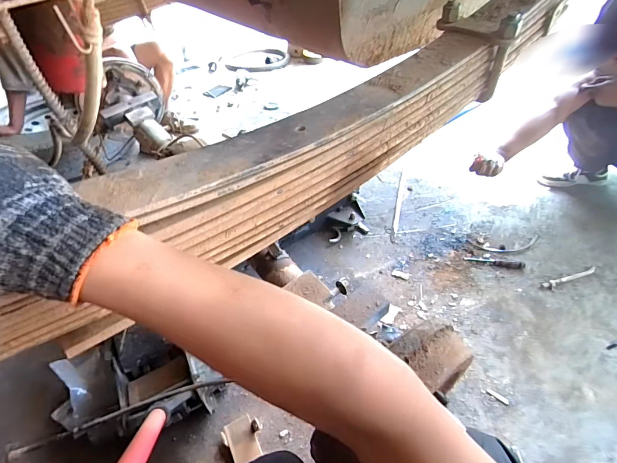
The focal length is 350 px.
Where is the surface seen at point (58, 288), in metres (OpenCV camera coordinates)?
(-0.129, 0.029, 0.181)

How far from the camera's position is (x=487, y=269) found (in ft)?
4.266

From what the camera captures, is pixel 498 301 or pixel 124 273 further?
pixel 498 301

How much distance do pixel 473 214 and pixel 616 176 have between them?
75.4 cm

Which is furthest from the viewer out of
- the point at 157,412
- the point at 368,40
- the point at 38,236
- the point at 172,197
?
the point at 157,412

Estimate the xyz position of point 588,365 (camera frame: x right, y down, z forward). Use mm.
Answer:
(774, 370, 971)

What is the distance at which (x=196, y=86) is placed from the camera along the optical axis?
2.467 m

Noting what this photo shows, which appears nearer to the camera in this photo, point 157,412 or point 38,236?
point 38,236

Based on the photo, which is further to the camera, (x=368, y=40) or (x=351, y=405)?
(x=368, y=40)

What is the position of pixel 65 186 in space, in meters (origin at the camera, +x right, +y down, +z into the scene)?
(-0.150, -0.028, 0.217)

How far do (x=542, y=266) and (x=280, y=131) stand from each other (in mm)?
1375

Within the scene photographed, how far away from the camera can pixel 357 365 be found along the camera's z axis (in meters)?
0.206

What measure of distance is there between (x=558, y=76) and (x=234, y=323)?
150.0 cm

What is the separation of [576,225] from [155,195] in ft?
5.991

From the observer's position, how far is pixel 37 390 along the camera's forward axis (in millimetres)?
937

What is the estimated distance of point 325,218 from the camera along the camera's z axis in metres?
1.384

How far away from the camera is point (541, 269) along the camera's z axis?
1337 mm

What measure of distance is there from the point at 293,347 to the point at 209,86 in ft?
8.625

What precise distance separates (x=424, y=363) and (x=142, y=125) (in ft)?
3.759

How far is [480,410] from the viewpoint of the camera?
862 mm

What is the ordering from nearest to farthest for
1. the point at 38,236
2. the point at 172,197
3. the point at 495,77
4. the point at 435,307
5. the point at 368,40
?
the point at 38,236 → the point at 172,197 → the point at 495,77 → the point at 368,40 → the point at 435,307

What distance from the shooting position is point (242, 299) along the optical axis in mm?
207

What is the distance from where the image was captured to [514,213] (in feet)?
5.073
